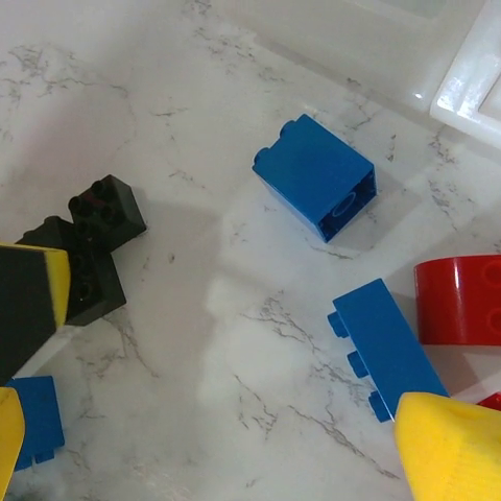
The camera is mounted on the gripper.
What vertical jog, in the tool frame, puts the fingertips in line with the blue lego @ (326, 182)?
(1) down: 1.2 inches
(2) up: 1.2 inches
(2)
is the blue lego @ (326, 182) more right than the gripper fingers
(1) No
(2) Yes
(2)
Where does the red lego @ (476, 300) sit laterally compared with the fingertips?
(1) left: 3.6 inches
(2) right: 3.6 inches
(2)
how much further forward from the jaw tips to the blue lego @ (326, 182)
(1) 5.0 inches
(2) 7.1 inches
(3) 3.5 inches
(3)
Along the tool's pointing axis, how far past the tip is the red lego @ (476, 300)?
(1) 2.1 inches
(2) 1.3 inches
(1)
